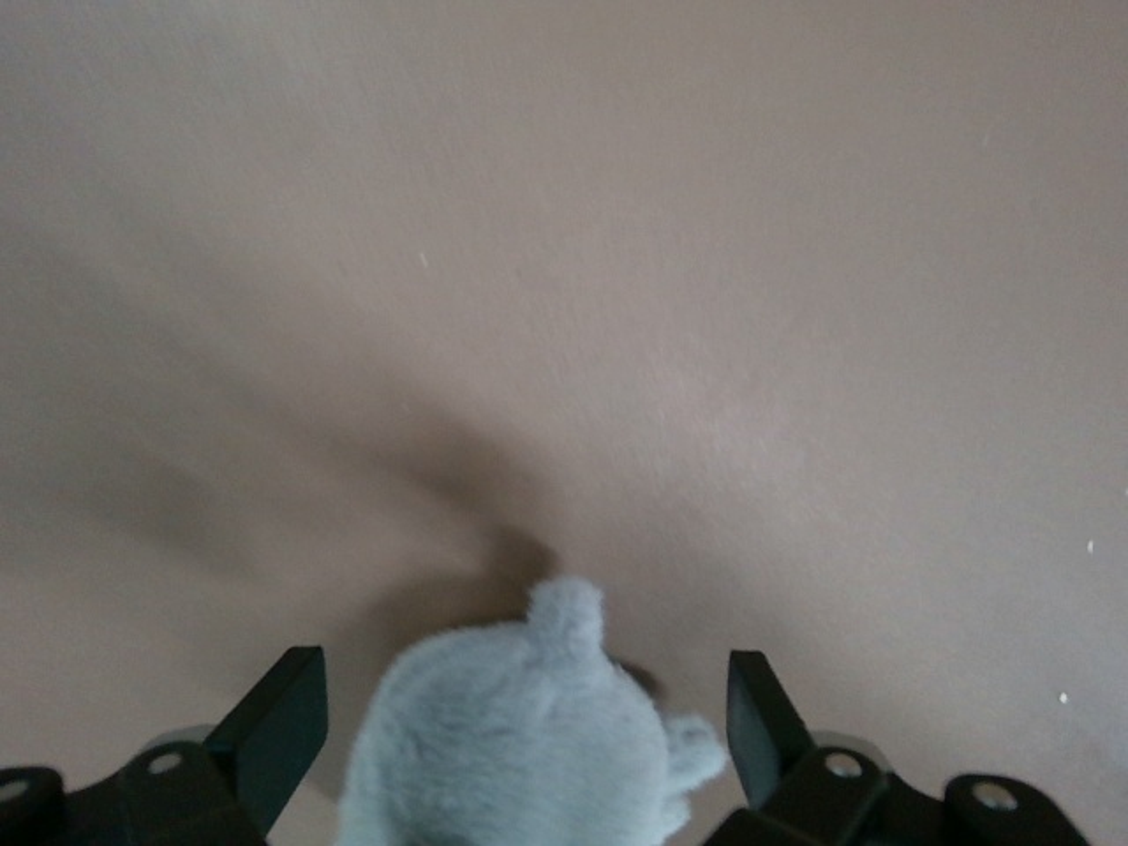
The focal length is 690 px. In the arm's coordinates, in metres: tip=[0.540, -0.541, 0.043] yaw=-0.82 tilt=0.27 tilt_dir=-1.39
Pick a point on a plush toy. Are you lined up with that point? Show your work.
Plush toy: at (529, 741)
Going straight down, the gripper lands at: (522, 673)
Gap right in the picture ≈ 0.000 m
Gap up in the picture ≈ -0.012 m
Picture right, in the arm's axes = (cos(yaw), sin(yaw)) = (cos(-0.82), sin(-0.82)) = (0.682, -0.731)
Picture up, in the arm's axes = (-sin(yaw), cos(yaw)) = (0.731, 0.682)
Move = gap right · picture right + gap up · picture up = 0.000 · (0.682, -0.731) + (-0.012) · (0.731, 0.682) = (-0.009, -0.008) m
New position = tip + move = (0.540, -0.541) + (-0.009, -0.008) = (0.531, -0.549) m
Length of the move = √((-0.009)² + (-0.008)²) = 0.012 m
Lined up (within 0.02 m)? 0.012 < 0.02, so yes
